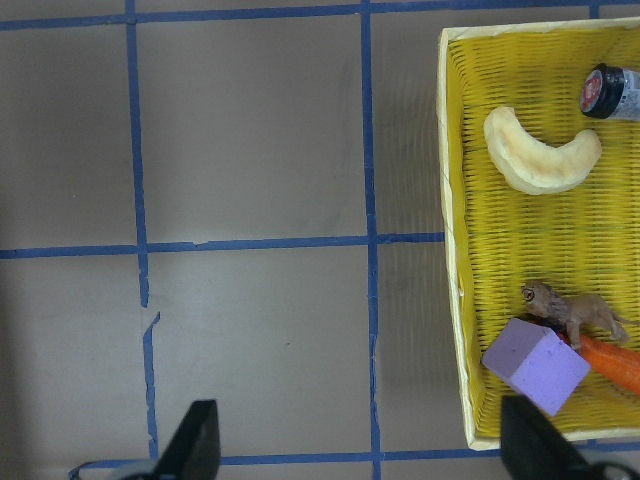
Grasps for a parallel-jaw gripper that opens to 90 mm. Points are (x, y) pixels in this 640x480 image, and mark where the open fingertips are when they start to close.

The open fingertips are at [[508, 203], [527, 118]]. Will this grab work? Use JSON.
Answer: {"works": true}

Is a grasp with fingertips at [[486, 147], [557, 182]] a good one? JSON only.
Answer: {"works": false, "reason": "too_narrow"}

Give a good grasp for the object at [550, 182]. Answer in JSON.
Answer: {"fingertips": [[522, 204], [541, 133]]}

